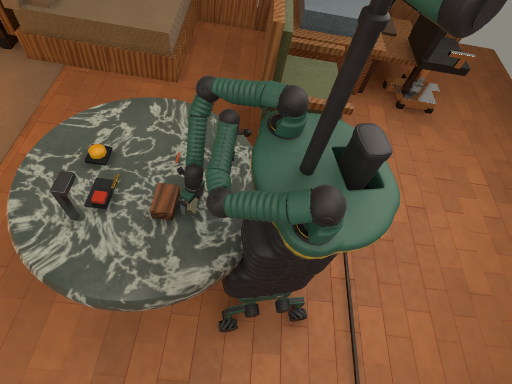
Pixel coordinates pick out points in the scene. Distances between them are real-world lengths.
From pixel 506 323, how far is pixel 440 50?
2.505m

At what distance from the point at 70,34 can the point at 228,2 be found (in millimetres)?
1756

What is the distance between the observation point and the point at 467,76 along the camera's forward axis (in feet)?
13.258

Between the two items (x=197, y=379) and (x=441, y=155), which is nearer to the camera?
(x=197, y=379)

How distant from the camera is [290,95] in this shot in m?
0.995

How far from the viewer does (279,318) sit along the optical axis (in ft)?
6.944

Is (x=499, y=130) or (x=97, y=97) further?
(x=499, y=130)

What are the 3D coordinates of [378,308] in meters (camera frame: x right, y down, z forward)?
(0.863, 0.821, 2.246)

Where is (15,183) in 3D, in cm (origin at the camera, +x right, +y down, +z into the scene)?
(-112.5, -4.0, 149.1)

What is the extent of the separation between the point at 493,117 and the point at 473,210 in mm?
1502

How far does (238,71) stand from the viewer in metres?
3.466

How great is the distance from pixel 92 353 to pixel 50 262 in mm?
857

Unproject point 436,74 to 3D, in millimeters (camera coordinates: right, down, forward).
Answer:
(2247, -1463, 3968)

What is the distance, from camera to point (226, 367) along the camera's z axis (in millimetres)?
1920

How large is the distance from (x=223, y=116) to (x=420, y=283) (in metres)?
2.112

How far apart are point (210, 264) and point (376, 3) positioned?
1.138m

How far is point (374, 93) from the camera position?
3585 millimetres

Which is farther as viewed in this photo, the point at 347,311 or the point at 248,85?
the point at 347,311

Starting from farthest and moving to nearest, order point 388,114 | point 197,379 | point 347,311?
1. point 388,114
2. point 347,311
3. point 197,379

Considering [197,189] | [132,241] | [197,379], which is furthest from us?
[197,379]

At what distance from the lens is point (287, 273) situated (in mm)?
1468

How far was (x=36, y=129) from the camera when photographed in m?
2.679

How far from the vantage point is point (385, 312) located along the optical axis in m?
2.237
